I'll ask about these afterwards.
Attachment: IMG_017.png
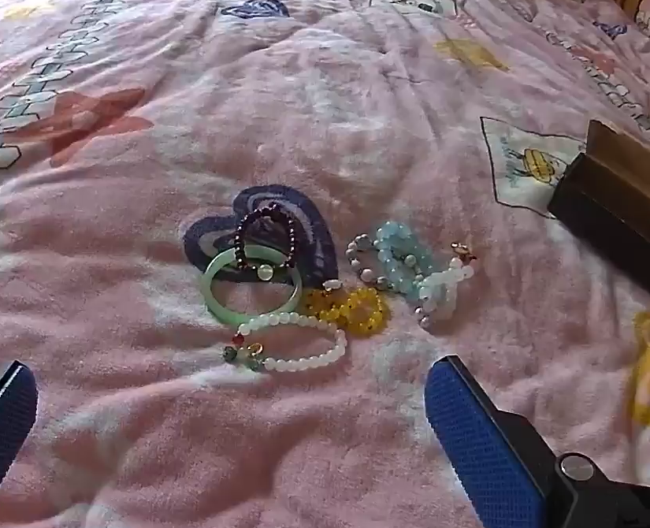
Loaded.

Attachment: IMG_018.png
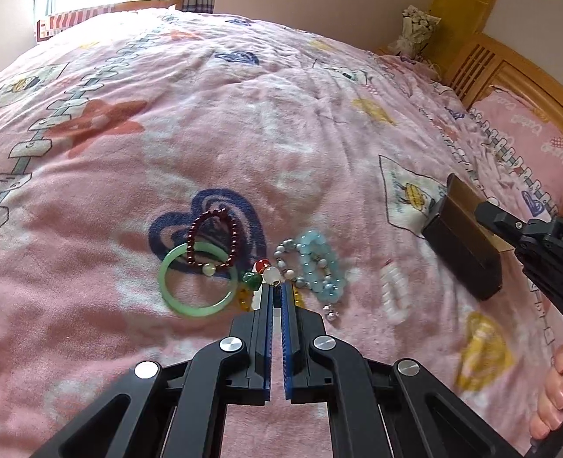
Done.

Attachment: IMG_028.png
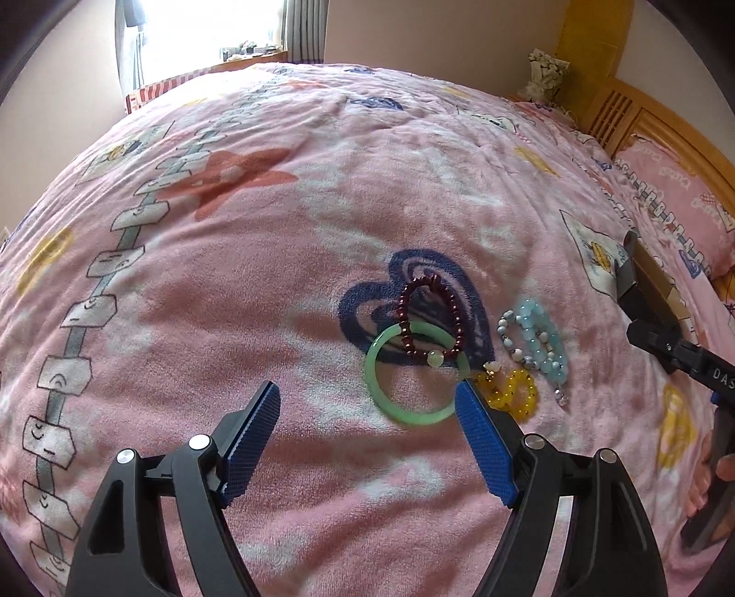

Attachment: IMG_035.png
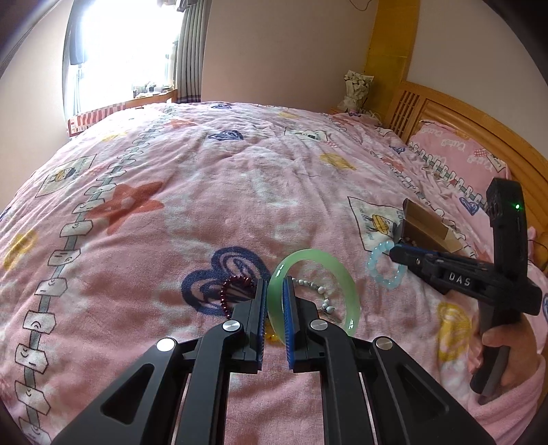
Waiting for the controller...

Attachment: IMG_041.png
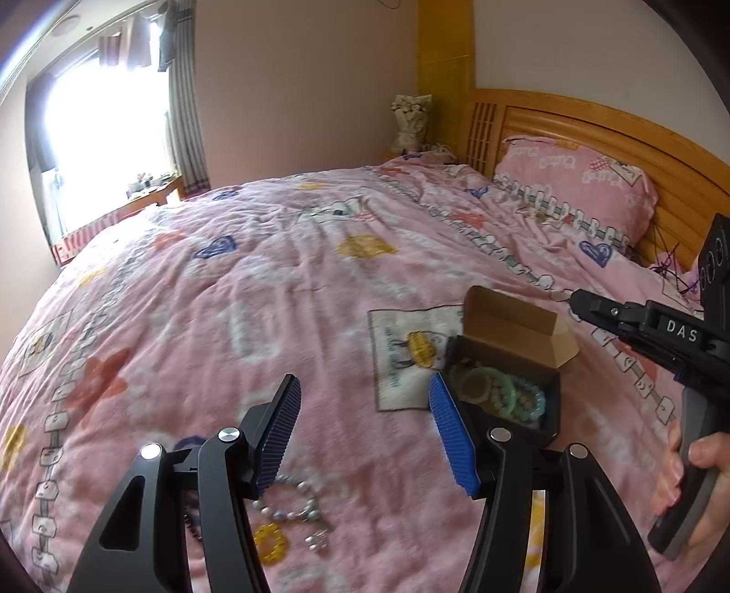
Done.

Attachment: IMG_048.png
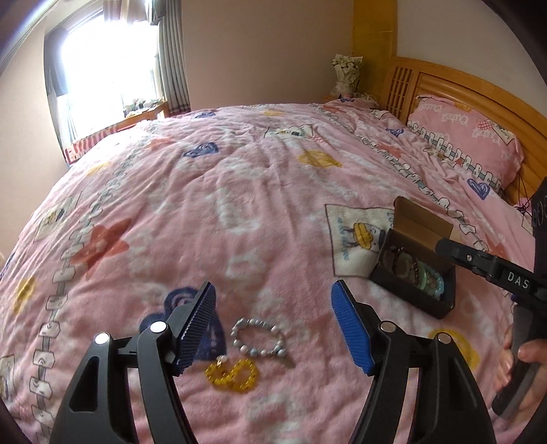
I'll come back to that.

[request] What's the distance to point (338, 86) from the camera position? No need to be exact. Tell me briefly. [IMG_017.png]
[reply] 576 millimetres from the camera.
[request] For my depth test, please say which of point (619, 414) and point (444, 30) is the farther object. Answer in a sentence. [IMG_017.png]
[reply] Point (444, 30) lies farther out.
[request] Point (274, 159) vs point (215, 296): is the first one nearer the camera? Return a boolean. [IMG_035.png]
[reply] false
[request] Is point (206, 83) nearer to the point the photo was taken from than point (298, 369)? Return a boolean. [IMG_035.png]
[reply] false
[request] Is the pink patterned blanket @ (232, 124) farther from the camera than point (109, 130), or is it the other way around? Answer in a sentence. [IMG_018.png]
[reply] I think the pink patterned blanket @ (232, 124).
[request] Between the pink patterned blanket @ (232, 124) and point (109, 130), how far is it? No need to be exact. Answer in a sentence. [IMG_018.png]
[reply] I get 188 millimetres.
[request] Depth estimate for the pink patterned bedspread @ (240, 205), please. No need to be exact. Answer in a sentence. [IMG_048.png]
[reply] Its depth is about 414 millimetres.
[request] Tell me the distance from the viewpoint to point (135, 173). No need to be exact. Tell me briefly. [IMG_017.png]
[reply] 418 millimetres, roughly.
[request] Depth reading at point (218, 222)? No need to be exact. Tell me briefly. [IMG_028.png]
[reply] Looks like 225 millimetres.
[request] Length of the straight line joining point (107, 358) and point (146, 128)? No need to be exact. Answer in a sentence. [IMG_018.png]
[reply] They're about 297 millimetres apart.
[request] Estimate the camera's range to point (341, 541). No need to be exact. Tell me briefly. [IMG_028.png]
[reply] Somewhere near 119 millimetres.
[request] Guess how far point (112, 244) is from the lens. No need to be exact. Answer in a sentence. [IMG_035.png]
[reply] It's about 258 millimetres away.
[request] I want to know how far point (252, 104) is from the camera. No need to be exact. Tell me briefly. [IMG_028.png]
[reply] Roughly 436 millimetres.
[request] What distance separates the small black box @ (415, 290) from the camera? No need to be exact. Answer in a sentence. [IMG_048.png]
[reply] It's about 241 millimetres away.
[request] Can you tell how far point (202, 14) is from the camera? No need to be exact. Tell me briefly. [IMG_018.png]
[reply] 912 millimetres from the camera.
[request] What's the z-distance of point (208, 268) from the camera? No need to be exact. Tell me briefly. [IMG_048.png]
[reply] Roughly 301 millimetres from the viewpoint.
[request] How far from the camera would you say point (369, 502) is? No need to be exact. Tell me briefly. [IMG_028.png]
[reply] Approximately 135 millimetres.
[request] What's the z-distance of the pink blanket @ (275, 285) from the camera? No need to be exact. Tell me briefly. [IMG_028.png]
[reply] Estimated at 201 millimetres.
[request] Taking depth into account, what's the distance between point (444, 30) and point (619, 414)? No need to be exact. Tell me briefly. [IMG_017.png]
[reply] About 700 millimetres.
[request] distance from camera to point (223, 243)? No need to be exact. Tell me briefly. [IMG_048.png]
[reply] Roughly 337 millimetres from the viewpoint.
